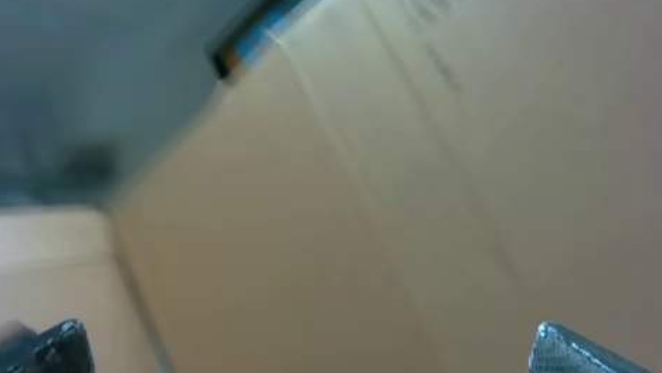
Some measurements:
Report the depth value at the point at <90, 60>. Use inches. Round it. Answer: 87 inches
Need depth of the point at <153, 292> from the camera. Use inches. Round it. Answer: 40 inches
Can you tell me whether the point at <55, 94> or the point at <319, 338> is closer to the camera? Answer: the point at <319, 338>
Report the depth value at the point at <635, 254>. Use inches. Round it. Answer: 22 inches
i need the depth for the point at <122, 121>
Use inches. Round it. Answer: 96 inches
Could you estimate how far the point at <498, 261> is from the camera in inches? Round it. Answer: 25 inches
Please give distance of the point at <319, 338> from the point at <498, 261>. Use inches. Round it. Answer: 13 inches
